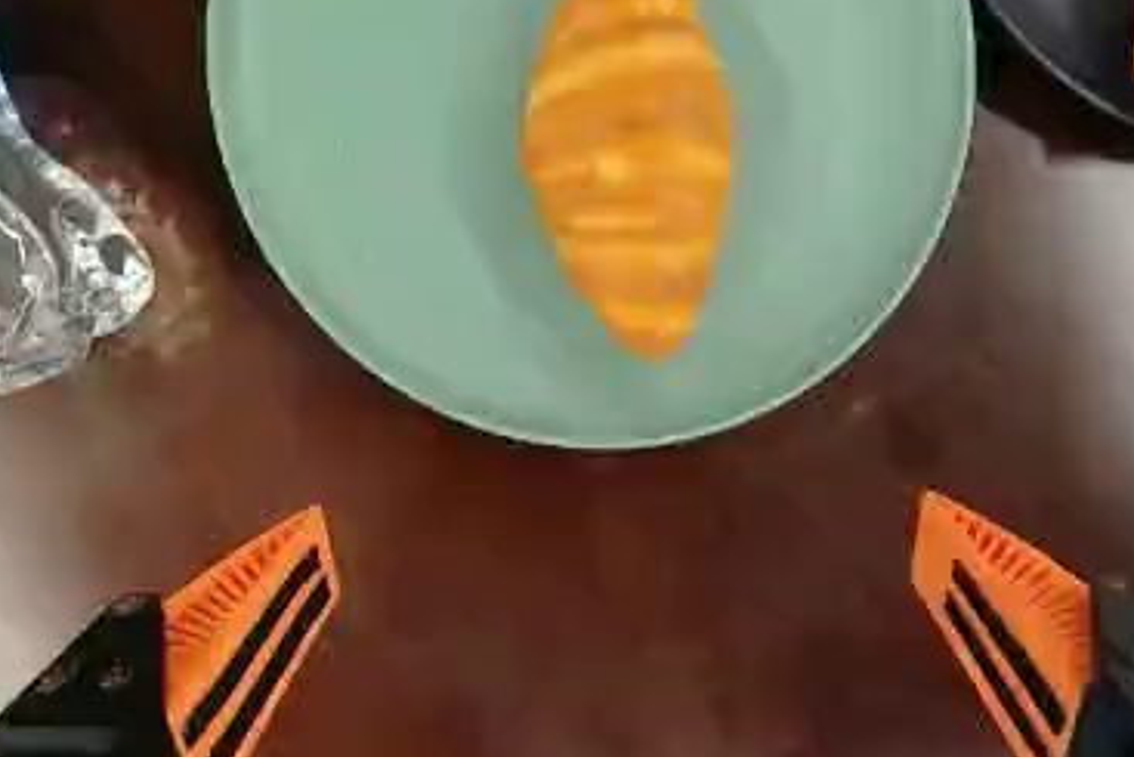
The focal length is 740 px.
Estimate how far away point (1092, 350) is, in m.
0.286
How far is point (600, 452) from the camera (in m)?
0.270
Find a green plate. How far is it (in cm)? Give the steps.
Pixel: (359, 63)
Endpoints: (208, 60), (974, 60)
Size in pixels = 974 - 208 = 766 px
Physical size ≈ 25.6 cm
Distance from the camera = focal length × physical size / size in pixels = 740 × 25.6 / 766 = 24.7 cm
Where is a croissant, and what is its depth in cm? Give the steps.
Pixel: (631, 137)
Endpoints: (520, 134), (730, 134)
Size in pixels = 730 - 520 = 210 px
Physical size ≈ 6.5 cm
Distance from the camera = focal length × physical size / size in pixels = 740 × 6.5 / 210 = 22.9 cm
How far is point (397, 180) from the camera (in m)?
0.251
